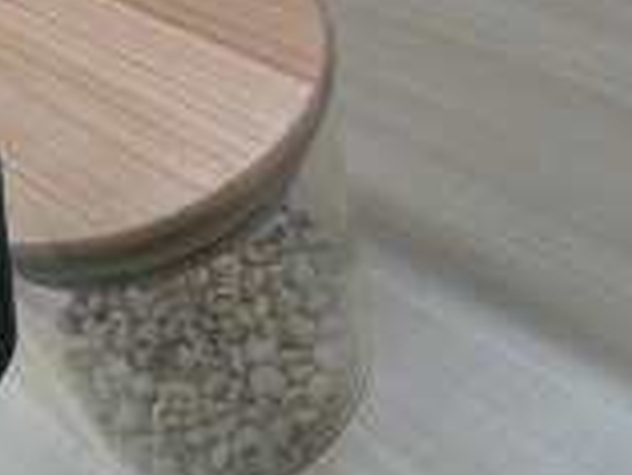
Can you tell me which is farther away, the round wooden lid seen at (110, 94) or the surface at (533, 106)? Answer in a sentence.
For the round wooden lid seen at (110, 94) versus the surface at (533, 106), the deeper object is the surface at (533, 106).
